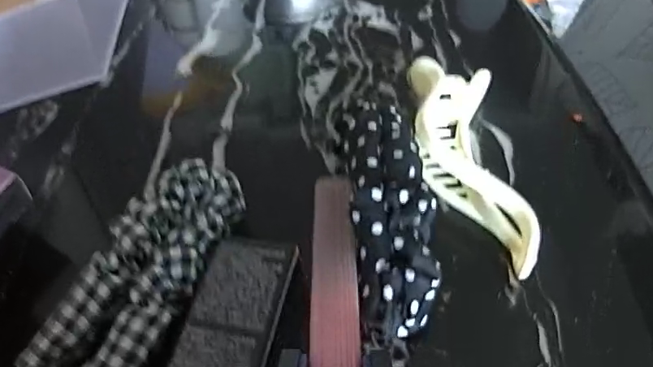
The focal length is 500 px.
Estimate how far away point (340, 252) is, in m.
0.142
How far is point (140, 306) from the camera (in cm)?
13.6
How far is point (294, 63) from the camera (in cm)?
24.8
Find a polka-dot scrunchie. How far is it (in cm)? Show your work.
Pixel: (392, 211)
Edges: (353, 226), (435, 215)
Span in the image = sqrt((435 - 353)**2 + (226 - 215)**2) = 83 px
Physical span ~ 2.5 cm
Depth = focal length * physical span / span in the image = 500 * 2.5 / 83 = 15.1 cm
